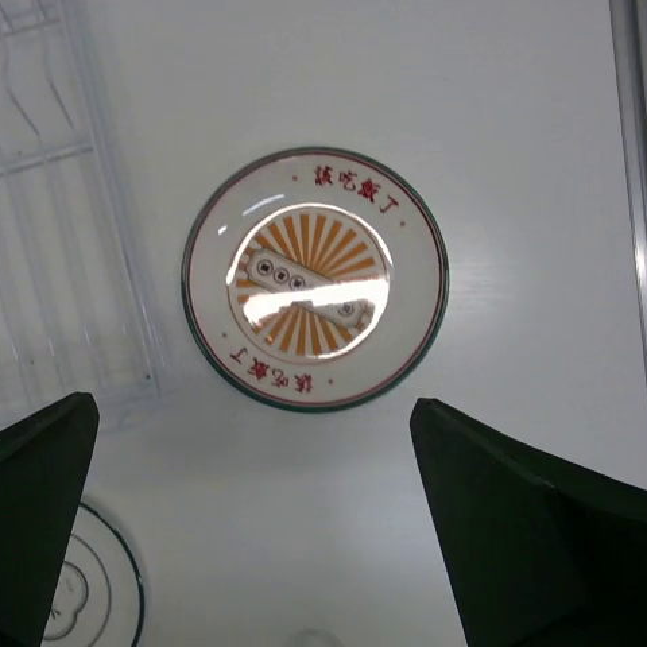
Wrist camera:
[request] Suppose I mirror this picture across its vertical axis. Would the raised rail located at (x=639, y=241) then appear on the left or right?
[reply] Left.
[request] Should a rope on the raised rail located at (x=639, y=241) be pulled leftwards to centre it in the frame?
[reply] Yes.
